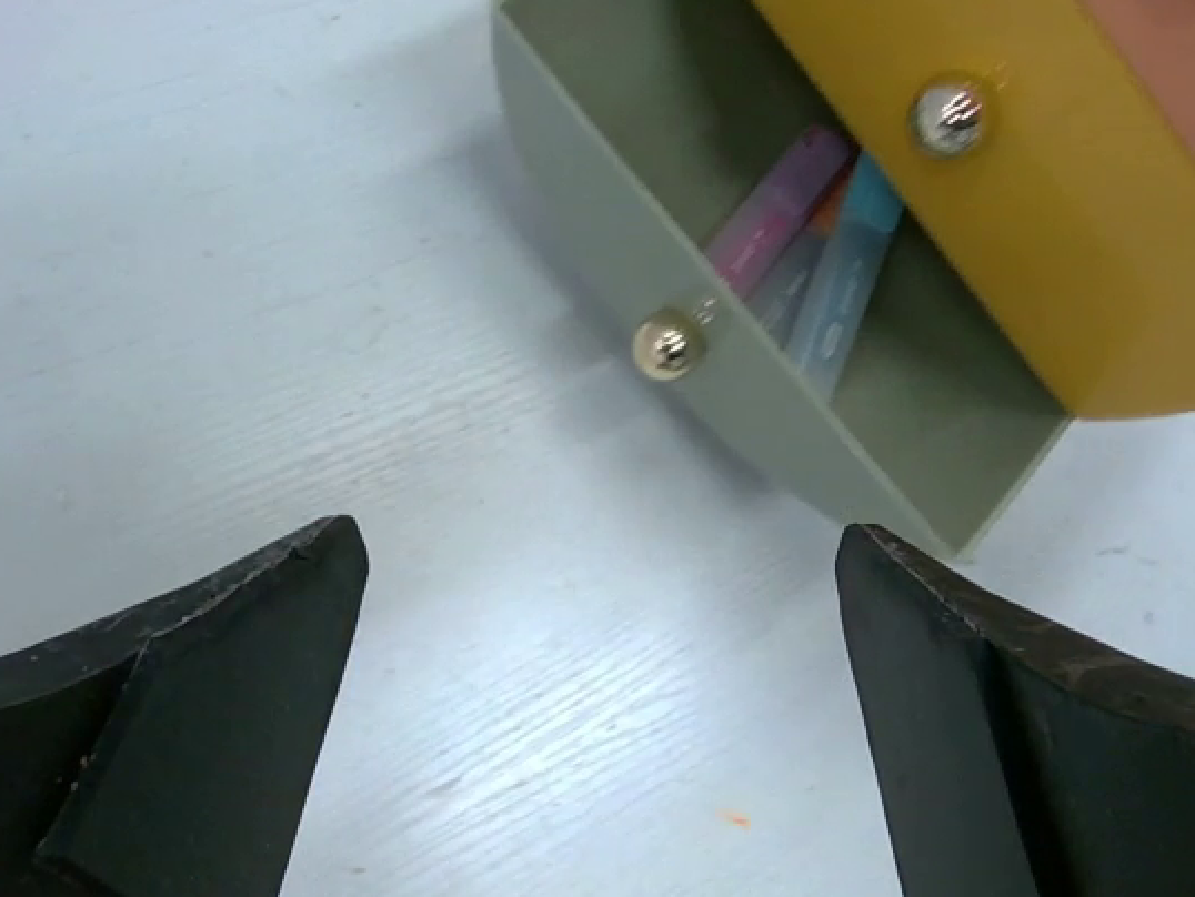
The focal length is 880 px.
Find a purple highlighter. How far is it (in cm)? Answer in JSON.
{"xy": [756, 236], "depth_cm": 32.4}
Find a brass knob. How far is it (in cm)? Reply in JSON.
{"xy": [671, 347], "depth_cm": 27.5}
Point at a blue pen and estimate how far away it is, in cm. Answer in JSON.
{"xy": [849, 267], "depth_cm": 31.6}
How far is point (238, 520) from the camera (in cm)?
28.6
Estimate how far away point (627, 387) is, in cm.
33.8
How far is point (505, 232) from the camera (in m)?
0.329
